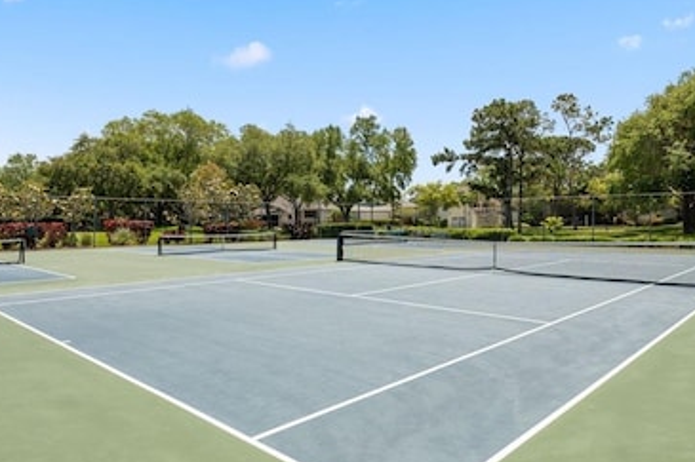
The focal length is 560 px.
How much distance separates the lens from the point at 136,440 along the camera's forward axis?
471 cm

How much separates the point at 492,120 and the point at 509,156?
12.1 ft

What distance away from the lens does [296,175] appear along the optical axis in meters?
50.6

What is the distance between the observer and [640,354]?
24.8 feet

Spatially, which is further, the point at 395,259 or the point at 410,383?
the point at 395,259

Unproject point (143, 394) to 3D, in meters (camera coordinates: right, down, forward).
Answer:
(-2.15, 1.71, 5.87)

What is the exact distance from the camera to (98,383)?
626cm

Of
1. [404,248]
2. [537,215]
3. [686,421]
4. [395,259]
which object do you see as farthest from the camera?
[537,215]

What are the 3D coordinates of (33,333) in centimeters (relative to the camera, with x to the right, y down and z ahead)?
(-497, 161, 876)

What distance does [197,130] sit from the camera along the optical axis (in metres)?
66.9

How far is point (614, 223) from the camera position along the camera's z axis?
63873 mm

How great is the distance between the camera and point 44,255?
82.3 feet

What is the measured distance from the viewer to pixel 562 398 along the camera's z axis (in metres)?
5.77

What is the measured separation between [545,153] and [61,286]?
1838 inches

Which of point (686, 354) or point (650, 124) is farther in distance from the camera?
point (650, 124)

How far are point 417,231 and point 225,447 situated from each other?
137 ft

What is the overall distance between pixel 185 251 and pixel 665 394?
78.8ft

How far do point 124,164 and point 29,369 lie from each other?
1891 inches

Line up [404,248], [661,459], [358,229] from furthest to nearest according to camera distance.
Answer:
[358,229], [404,248], [661,459]

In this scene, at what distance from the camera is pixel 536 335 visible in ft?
28.0

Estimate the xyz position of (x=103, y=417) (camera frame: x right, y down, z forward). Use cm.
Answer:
(-229, 174, 524)

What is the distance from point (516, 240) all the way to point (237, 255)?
71.7 feet

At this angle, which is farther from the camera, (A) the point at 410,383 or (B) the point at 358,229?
(B) the point at 358,229
